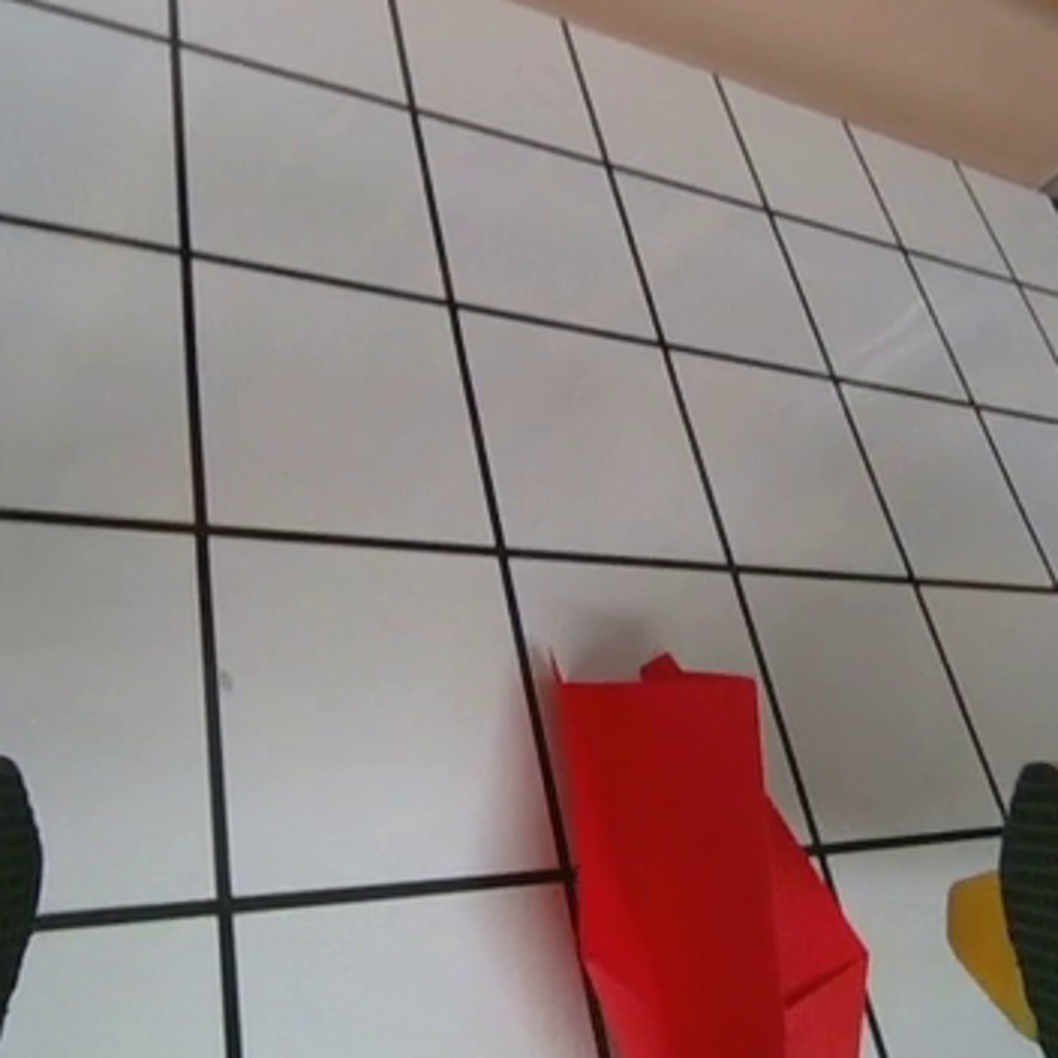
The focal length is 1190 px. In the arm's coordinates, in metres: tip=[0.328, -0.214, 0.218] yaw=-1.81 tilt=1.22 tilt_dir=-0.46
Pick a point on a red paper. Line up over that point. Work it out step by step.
Red paper: pixel (725, 960)
Where the gripper would land: below the picture
Gap right in the picture ~ 0.168 m
Gap up in the picture ~ 0.047 m
Picture right, in the arm's axes = (cos(yaw), sin(yaw)) = (cos(-1.81), sin(-1.81)) = (-0.237, -0.972)
Picture up, in the arm's axes = (-sin(yaw), cos(yaw)) = (0.972, -0.237)
Move = gap right * picture right + gap up * picture up = 0.168 * (-0.237, -0.972) + 0.047 * (0.972, -0.237) = (0.006, -0.174) m
New position = tip + move = (0.328, -0.214) + (0.006, -0.174) = (0.334, -0.388) m
Distance to move = sqrt(0.006**2 + (-0.174)**2) = 0.174 m
Already lined up (within 0.02 m)? 0.174 >= 0.02, so no
